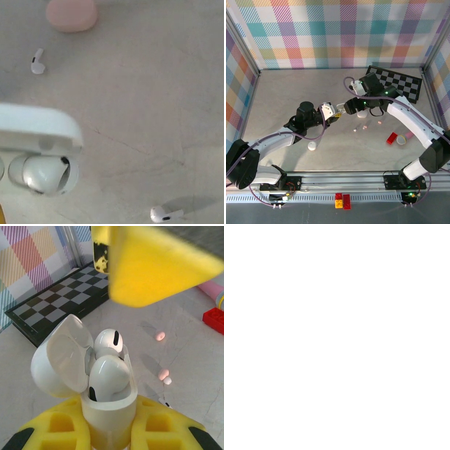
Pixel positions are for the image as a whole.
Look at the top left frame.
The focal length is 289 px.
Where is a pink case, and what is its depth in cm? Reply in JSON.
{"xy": [71, 12], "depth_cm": 32.7}
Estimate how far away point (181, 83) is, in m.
0.312
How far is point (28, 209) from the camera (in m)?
0.326
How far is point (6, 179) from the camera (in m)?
0.116
